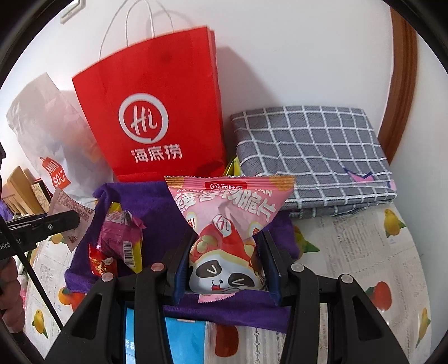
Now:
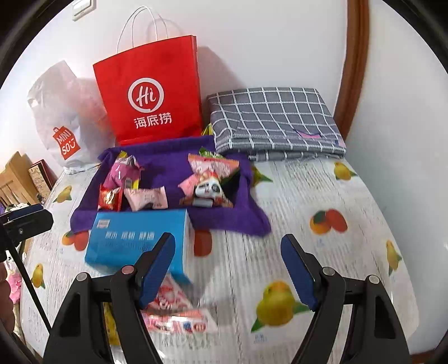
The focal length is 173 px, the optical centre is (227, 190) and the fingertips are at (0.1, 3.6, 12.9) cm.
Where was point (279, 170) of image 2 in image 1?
[326, 230]
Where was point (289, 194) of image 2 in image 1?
[337, 267]
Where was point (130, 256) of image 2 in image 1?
out of view
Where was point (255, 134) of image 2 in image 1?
[301, 183]
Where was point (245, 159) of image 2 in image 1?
[287, 222]
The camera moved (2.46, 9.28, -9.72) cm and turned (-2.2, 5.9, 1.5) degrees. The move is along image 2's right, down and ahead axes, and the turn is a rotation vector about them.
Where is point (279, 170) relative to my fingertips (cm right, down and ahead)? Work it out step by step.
Match in image 1: (326, 230)
Lens distortion: too large to triangulate
Estimated depth: about 35.1 cm
Right of the camera: about 10.9 cm
Down from the camera: about -4.2 cm
Offset = (right, down, depth) - fingertips = (10.9, -4.2, 35.1) - (0.1, 3.6, 12.9) = (10.8, -7.8, 22.2) cm
Between the fingers? no
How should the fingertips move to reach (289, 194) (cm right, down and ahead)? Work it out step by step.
Match in image 1: (337, 267)
Lens distortion: too large to triangulate
Estimated depth: about 30.8 cm
Right of the camera: about 11.5 cm
Down from the camera: about 0.8 cm
Offset = (right, down, depth) - fingertips = (11.5, 0.8, 30.8) - (0.1, 3.6, 12.9) = (11.4, -2.8, 17.9) cm
Between the fingers? no
